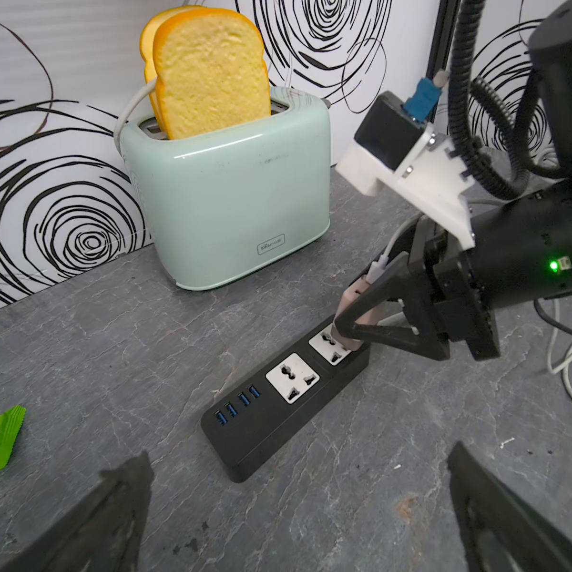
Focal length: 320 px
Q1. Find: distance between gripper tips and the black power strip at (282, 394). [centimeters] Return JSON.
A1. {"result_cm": 16.4}

